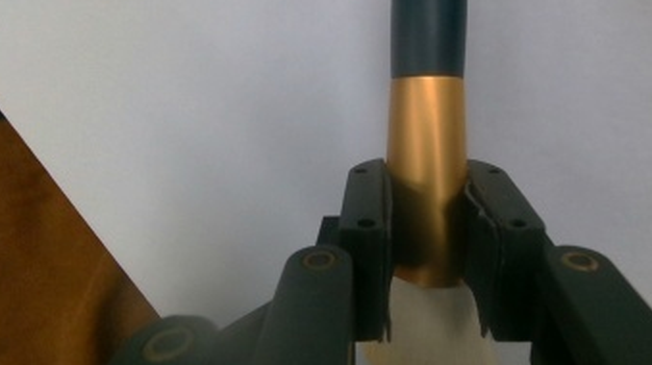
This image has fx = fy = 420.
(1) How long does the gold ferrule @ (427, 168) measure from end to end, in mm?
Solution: Roughly 39 mm
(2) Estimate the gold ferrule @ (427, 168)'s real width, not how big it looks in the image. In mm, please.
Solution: Roughly 14 mm
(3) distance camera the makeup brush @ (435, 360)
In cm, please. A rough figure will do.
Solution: Roughly 8 cm
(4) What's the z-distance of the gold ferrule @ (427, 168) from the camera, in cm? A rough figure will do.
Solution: Roughly 8 cm
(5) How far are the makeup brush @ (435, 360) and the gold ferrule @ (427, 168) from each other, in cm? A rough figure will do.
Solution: Roughly 4 cm
